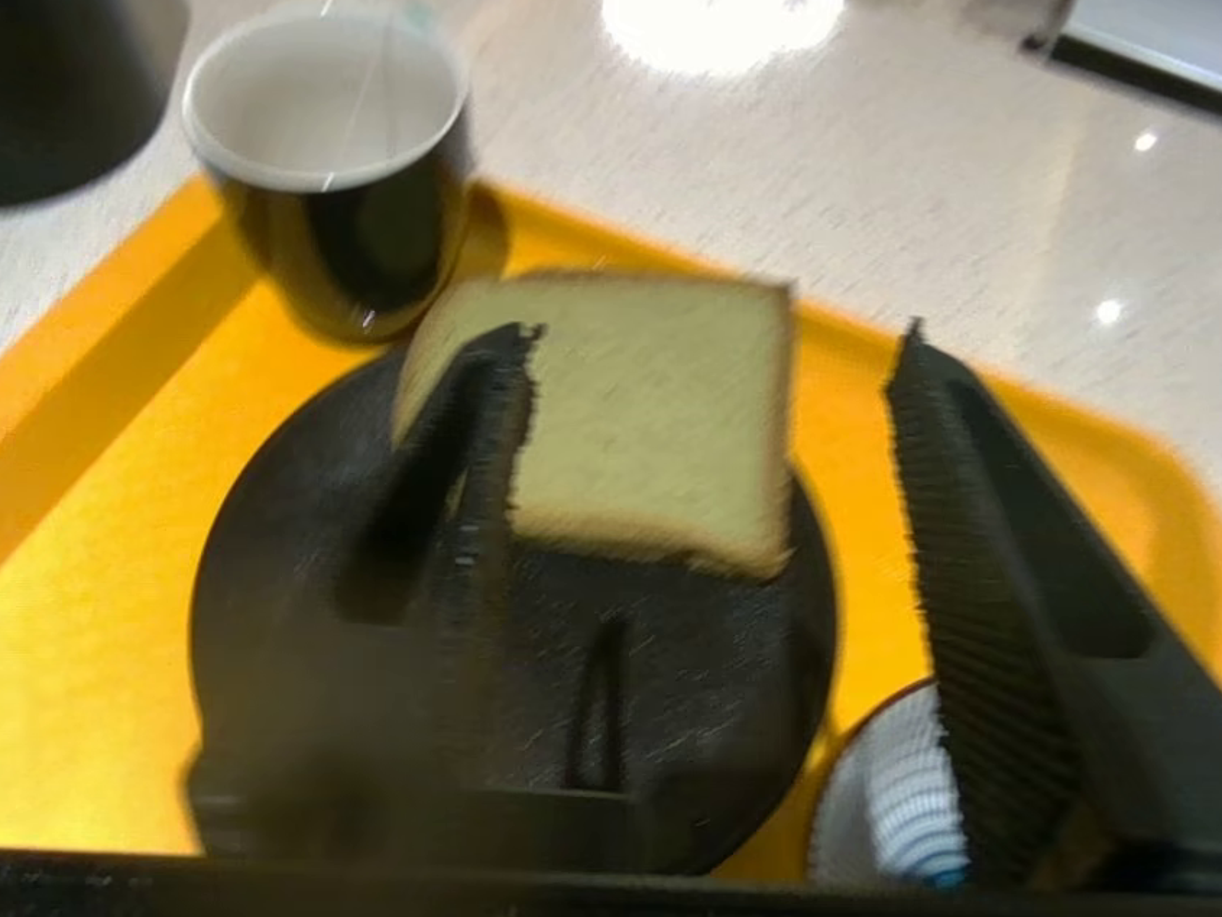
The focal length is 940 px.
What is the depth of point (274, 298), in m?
0.375
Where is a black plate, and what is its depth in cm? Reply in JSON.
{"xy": [671, 658], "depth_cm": 29.6}
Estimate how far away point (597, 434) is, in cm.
32.0
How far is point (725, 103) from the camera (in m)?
0.464
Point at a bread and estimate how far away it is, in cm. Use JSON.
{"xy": [652, 478], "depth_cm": 31.2}
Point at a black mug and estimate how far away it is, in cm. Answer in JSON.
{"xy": [324, 94], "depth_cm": 34.2}
